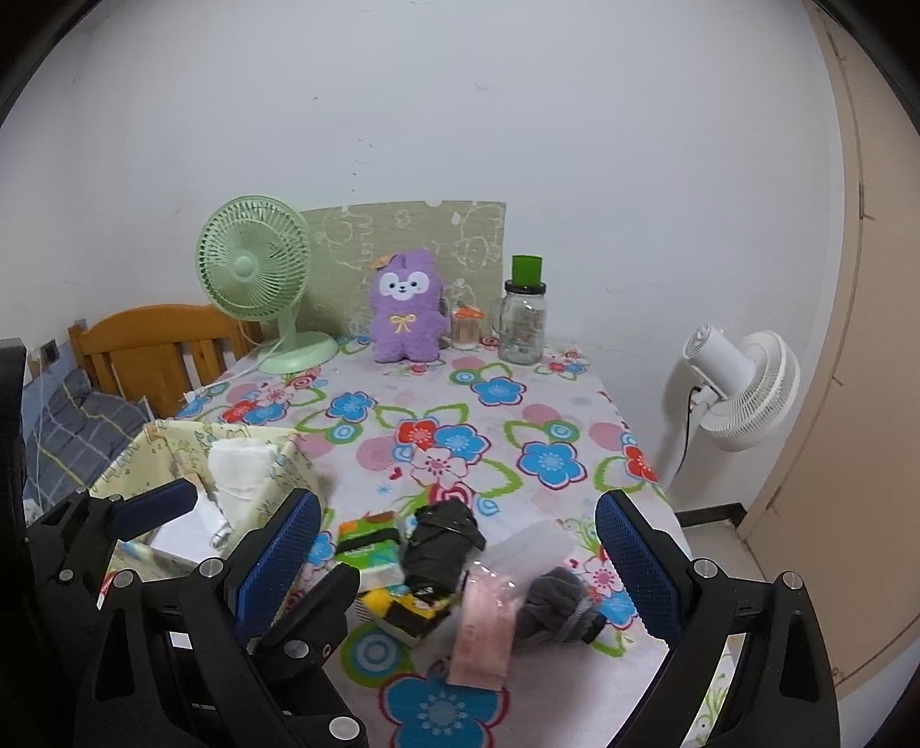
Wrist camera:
The breadth of the purple plush toy located at x=407, y=325 is about 4.9 inches.
Between the yellow cartoon-print fabric box located at x=167, y=450 and the green desk fan located at x=253, y=245, the distance is 13.2 inches.
